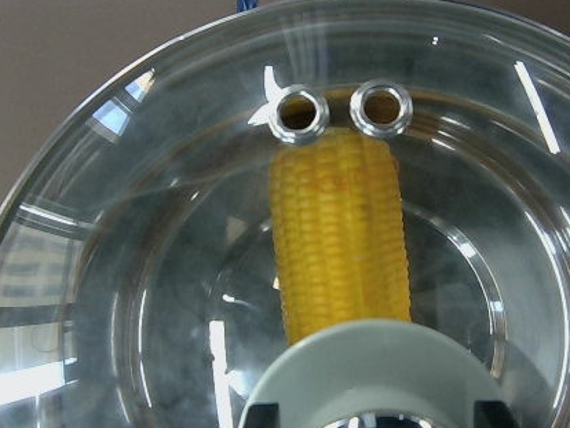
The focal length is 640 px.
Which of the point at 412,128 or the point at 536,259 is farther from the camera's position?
the point at 536,259

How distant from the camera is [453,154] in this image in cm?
25.2

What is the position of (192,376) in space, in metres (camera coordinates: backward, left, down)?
(-0.281, 0.040, 0.070)

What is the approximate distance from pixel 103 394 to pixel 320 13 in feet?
0.517

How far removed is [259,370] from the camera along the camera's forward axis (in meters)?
0.254

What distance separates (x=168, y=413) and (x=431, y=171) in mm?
148

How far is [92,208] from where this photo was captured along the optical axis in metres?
0.220

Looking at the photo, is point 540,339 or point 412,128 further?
point 540,339

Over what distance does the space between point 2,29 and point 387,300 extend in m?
0.239

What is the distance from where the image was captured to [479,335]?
28.5 centimetres

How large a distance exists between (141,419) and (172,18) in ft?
0.624

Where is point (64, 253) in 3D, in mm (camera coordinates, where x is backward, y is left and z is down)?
(-219, 74, 13)

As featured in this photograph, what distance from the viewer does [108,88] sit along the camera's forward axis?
201 mm

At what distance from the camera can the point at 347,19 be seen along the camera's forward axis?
199mm

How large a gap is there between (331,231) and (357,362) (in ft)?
0.256

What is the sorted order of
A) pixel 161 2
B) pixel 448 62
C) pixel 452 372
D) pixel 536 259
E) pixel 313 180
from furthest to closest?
pixel 161 2 > pixel 536 259 > pixel 313 180 > pixel 448 62 > pixel 452 372

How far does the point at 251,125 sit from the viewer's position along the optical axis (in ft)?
0.745

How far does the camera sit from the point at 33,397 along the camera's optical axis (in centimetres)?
21.7

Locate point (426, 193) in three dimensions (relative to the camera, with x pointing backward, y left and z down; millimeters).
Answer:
(-278, -63, -9)

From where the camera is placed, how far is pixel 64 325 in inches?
8.90

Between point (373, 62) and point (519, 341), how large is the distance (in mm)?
148

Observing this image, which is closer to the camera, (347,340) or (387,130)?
(347,340)

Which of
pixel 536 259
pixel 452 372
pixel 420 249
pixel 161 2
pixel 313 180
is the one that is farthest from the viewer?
pixel 161 2
